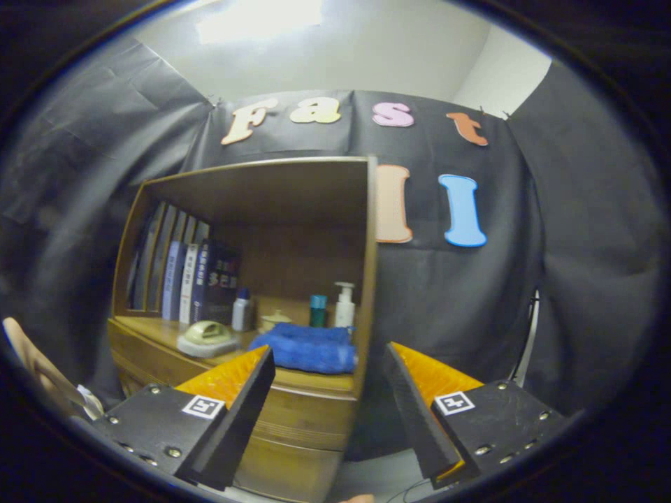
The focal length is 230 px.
What depth would a depth sensor at the camera report for the wooden cabinet @ [305, 412]?
A) 228 mm
B) 366 mm
A
What's the distance to the wooden top panel @ [270, 185] from the camera position?
A) 440 mm
B) 264 mm
A
Which of the pump bottle @ [344, 305] and pixel [327, 336] is at the front, depth-wise?
A) pixel [327, 336]
B) the pump bottle @ [344, 305]
A
depth from camera for pixel [501, 223]
A) 662 mm
B) 1009 mm
A
Check which of pixel [465, 327] and the folded blue towel @ [308, 347] is farther from the camera.
A) pixel [465, 327]
B) the folded blue towel @ [308, 347]
A
How far is pixel [149, 267] from me, looking through this camera?
A) 947 mm
B) 4236 mm
C) 447 mm
D) 2003 mm
C
I want to know how far pixel [179, 230] is from the camera.
A) 155 mm
B) 239 mm
C) 370 mm
D) 572 mm
D
Say whether pixel [258, 270] is located less than 1000 mm from the camera that shot this.
A) No
B) Yes
B
